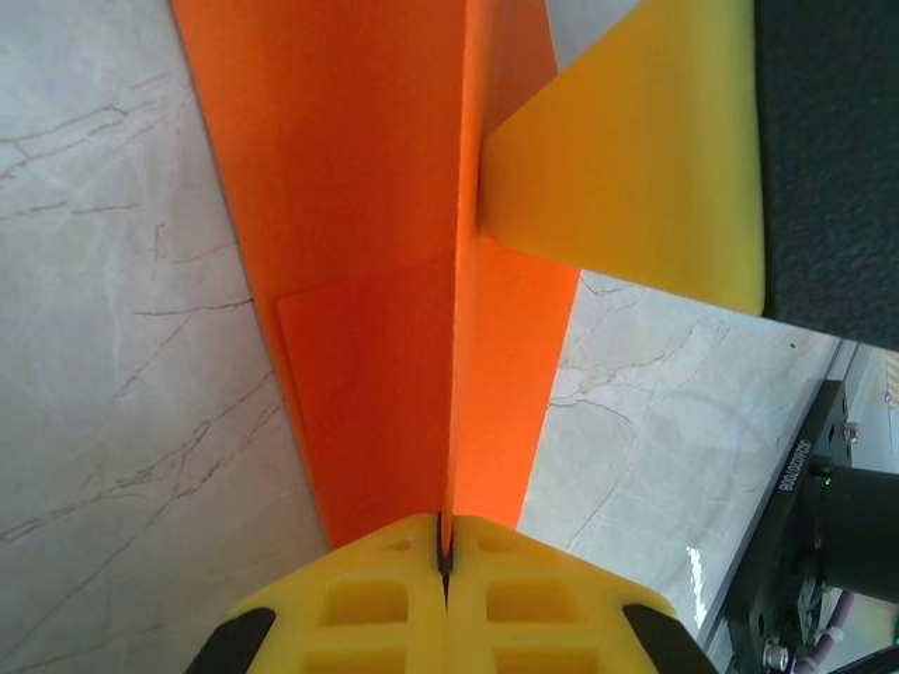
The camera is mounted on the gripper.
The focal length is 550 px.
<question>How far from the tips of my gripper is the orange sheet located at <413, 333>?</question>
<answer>About 0.038m from the orange sheet located at <413, 333>.</answer>
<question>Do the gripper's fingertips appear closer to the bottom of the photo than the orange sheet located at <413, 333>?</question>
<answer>Yes.</answer>
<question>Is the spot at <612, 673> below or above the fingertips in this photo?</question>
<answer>The spot at <612, 673> appears below the fingertips in the photo.</answer>
